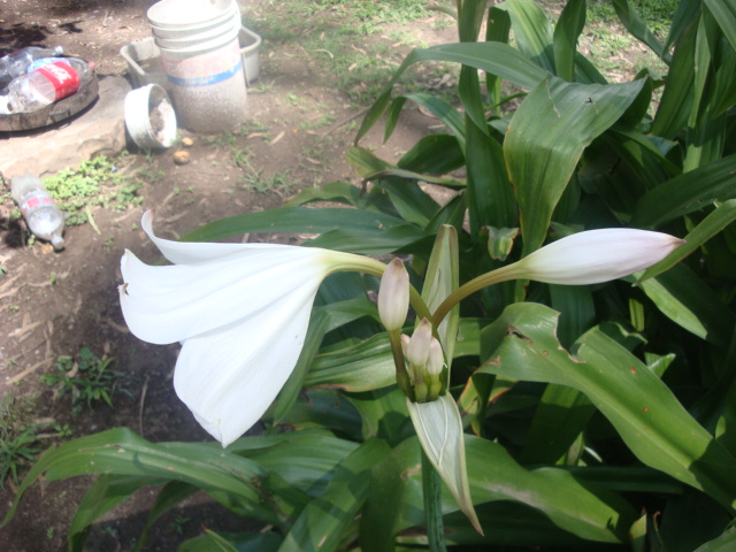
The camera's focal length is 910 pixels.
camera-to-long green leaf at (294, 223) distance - 743 millimeters
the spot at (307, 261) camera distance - 460 millimeters
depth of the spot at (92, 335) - 1044 millimeters
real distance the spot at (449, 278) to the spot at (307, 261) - 93 millimeters
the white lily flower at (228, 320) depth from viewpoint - 451 millimeters
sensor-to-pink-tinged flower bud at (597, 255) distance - 453 millimeters
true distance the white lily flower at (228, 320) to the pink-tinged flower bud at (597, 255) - 186 millimeters
